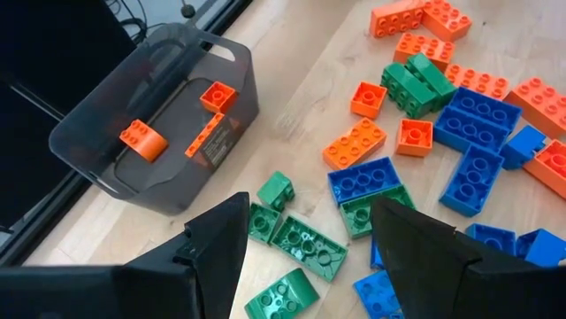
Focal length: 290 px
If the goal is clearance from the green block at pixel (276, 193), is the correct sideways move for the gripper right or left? right
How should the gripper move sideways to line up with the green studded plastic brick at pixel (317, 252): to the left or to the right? right
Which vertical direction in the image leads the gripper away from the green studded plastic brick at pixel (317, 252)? up
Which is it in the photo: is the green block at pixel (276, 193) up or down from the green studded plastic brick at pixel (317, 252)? up
